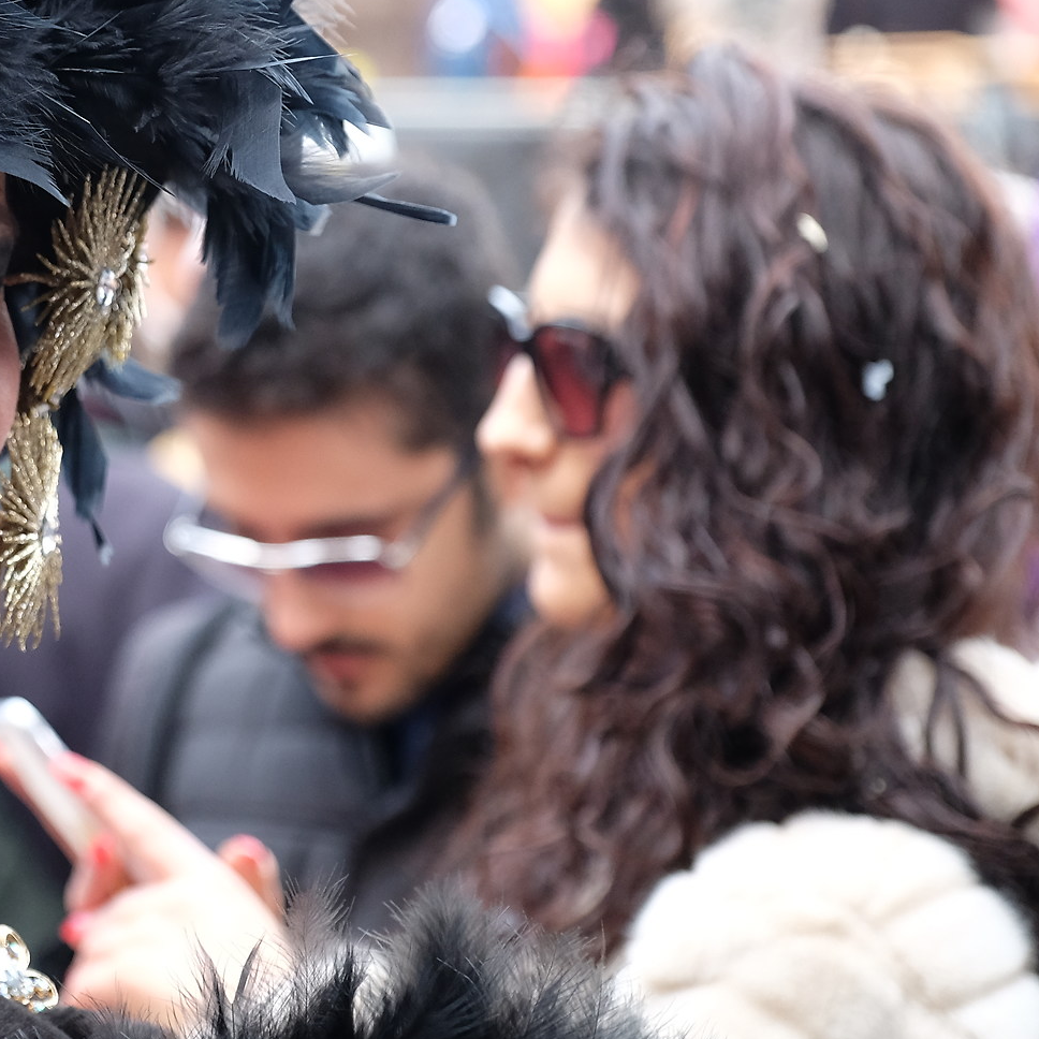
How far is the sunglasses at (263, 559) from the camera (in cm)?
276.5
